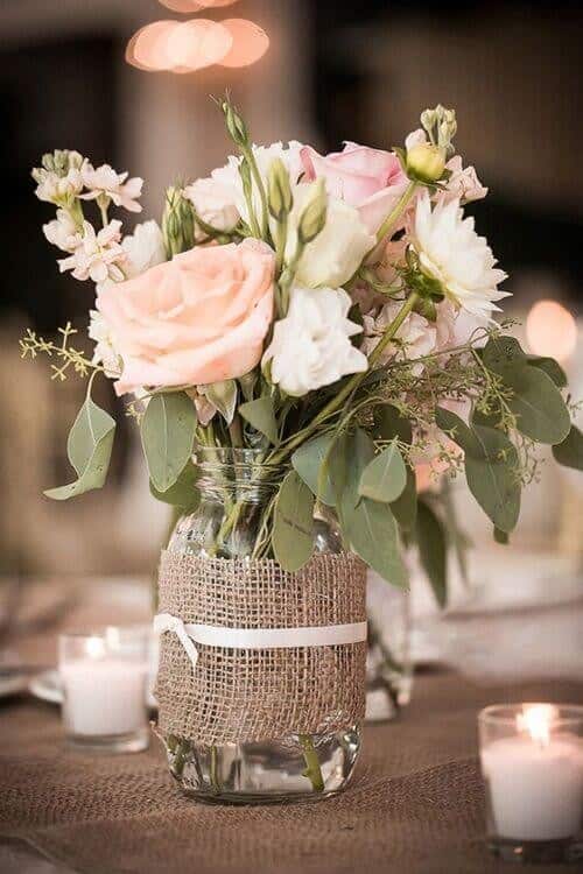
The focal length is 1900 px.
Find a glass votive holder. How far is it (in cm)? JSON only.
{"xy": [105, 690], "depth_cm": 103.9}
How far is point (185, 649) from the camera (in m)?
0.908
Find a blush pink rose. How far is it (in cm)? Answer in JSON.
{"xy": [192, 317], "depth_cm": 84.3}
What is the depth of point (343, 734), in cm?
91.4
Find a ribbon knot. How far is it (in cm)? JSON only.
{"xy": [178, 632], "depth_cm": 90.8}
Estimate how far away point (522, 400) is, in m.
0.903
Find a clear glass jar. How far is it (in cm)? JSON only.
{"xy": [244, 538], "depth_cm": 90.6}
